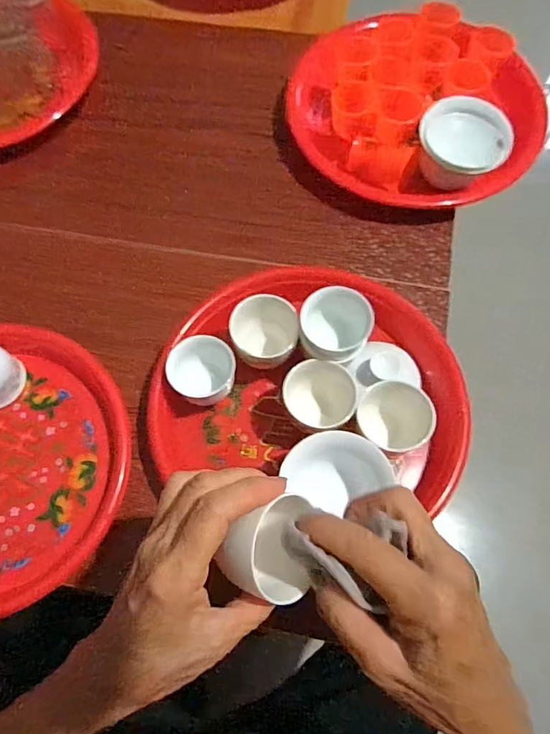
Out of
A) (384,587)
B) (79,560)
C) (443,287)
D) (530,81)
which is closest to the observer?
(384,587)

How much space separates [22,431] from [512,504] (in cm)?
89.7

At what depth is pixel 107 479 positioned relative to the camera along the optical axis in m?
0.381

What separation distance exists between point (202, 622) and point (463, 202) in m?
0.436

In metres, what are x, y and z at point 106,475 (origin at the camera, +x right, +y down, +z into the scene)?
(-0.142, 0.093, 0.382)

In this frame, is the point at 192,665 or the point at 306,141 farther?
the point at 306,141

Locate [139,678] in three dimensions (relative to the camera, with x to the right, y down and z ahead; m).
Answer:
(-0.065, 0.149, 0.208)

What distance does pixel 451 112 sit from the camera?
48.0cm

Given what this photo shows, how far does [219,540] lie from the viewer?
22.0cm

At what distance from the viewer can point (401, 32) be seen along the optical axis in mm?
513

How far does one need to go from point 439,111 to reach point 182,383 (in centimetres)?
34.5

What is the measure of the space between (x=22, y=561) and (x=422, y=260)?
441 mm

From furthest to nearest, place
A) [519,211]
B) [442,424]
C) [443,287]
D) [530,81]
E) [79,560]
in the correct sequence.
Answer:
1. [519,211]
2. [530,81]
3. [443,287]
4. [442,424]
5. [79,560]

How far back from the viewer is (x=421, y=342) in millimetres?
422

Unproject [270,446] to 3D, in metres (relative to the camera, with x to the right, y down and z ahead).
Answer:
(-0.005, 0.071, 0.402)

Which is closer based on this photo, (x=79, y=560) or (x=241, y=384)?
(x=79, y=560)

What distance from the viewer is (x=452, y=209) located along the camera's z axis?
500mm

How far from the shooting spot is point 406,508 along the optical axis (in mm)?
239

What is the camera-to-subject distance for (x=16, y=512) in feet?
1.212

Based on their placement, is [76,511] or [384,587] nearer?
[384,587]

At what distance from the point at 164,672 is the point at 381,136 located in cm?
48.2

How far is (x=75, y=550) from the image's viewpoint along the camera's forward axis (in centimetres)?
35.2

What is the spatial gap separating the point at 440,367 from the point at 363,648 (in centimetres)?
24.8
